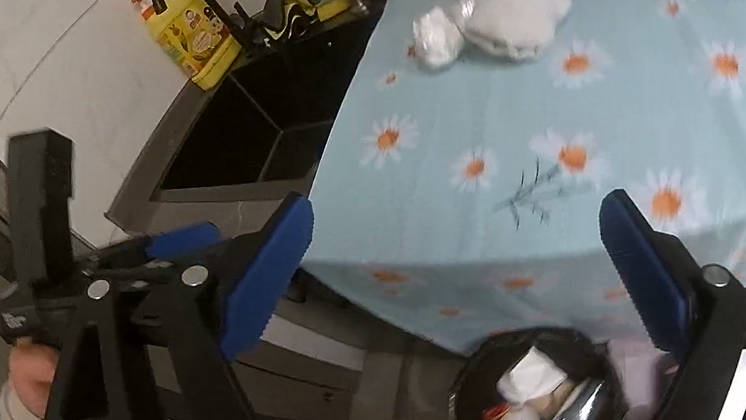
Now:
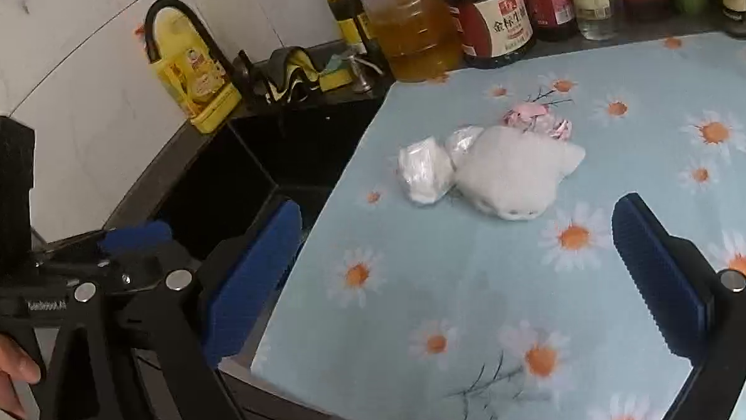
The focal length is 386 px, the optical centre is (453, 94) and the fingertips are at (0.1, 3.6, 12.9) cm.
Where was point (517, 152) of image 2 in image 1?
out of view
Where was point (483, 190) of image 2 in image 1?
[493, 31]
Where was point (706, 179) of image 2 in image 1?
[677, 10]
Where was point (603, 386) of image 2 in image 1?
[635, 165]
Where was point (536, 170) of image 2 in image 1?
[535, 10]
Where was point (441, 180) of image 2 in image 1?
[452, 43]
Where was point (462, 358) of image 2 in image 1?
[502, 172]
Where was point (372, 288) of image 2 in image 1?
[404, 144]
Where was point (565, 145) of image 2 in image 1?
out of view
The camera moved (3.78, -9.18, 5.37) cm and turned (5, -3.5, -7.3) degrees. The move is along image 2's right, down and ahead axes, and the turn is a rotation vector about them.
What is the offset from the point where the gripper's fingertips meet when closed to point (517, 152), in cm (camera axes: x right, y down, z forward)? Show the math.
Same point in image 1: out of view, so can't triangulate
Depth ≈ 28.2 cm
Right of the camera = (x - centre x) * depth / focal length = (517 - 453) * 28.2 / 386 = 4.7 cm
Down from the camera = (y - centre y) * depth / focal length = (152 - 94) * 28.2 / 386 = 4.2 cm
Offset = (right, down, depth) - fingertips = (4.7, 4.2, 28.2) - (0.1, 3.6, 12.9) = (4.6, 0.6, 15.3) cm
Between the fingers? no
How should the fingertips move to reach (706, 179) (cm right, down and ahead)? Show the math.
Same point in image 1: (677, 10)
Lens distortion: too large to triangulate
Depth ≈ 25.8 cm
Right of the camera ≈ 20.5 cm
Down from the camera ≈ 6.9 cm
Offset = (right, down, depth) - fingertips = (20.5, 6.9, 25.8) - (0.1, 3.6, 12.9) = (20.4, 3.3, 12.9) cm
Between the fingers? no
